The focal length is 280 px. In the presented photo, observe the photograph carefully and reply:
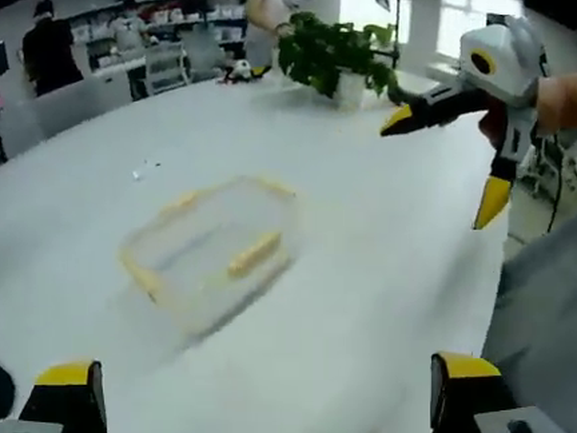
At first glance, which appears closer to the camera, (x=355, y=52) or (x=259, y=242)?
(x=259, y=242)

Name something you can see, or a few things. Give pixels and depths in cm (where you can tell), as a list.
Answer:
- white table (366,310): 28.0 cm
- clear plastic container (213,243)
- potted plant (339,50): 67.2 cm
- person (48,43)

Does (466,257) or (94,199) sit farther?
(94,199)

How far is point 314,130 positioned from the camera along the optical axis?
644 mm

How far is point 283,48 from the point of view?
2.341 ft

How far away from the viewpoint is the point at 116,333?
0.769 feet

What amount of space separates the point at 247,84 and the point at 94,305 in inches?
38.77

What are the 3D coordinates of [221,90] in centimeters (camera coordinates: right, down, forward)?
(-24.1, -47.0, 95.6)

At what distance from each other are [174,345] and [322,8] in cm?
635.4

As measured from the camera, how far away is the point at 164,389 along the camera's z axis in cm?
19.9

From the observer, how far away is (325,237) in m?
0.364

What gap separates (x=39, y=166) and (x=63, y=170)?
14.5 centimetres

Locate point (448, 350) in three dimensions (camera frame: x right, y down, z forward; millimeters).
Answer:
(170, 136, 238)

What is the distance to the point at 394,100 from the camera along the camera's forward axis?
2.963ft

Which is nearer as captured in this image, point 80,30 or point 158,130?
point 158,130

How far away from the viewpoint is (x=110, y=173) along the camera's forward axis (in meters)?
0.482

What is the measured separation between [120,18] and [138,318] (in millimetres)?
5174

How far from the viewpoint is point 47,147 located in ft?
2.070
